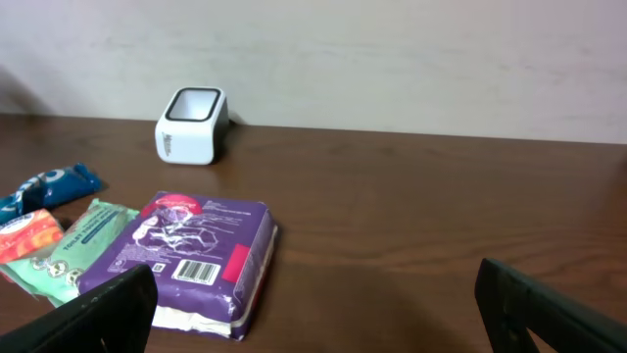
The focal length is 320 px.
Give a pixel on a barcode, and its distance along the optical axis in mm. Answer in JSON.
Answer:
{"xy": [198, 272], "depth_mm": 234}

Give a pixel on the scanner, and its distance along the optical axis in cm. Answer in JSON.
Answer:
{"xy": [191, 125], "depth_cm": 45.3}

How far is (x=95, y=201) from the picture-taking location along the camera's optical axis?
33.7 centimetres

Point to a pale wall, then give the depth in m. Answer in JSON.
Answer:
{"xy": [392, 49], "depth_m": 0.511}

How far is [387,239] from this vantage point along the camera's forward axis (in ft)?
1.139

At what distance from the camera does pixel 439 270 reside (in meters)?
0.311

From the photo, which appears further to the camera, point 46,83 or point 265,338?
point 46,83

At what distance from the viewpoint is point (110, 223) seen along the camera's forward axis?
29.9 centimetres

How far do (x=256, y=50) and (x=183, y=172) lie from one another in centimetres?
23.5

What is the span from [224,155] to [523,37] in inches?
19.61

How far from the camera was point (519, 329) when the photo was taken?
3.20 inches

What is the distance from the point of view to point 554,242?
343mm

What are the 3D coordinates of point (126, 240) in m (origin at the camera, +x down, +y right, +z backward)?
(0.053, -0.150, -0.258)

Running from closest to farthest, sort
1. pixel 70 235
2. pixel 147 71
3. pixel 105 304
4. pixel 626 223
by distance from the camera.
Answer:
pixel 105 304 → pixel 70 235 → pixel 626 223 → pixel 147 71

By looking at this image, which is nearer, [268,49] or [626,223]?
[626,223]

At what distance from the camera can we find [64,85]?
59.7cm

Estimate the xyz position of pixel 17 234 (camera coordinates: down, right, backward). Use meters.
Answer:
(0.057, -0.279, -0.299)

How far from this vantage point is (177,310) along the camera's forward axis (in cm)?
23.0

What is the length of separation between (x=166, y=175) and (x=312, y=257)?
26.4 cm

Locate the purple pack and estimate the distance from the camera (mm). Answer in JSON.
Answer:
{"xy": [187, 256], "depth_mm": 246}

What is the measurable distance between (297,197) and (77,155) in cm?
37.1
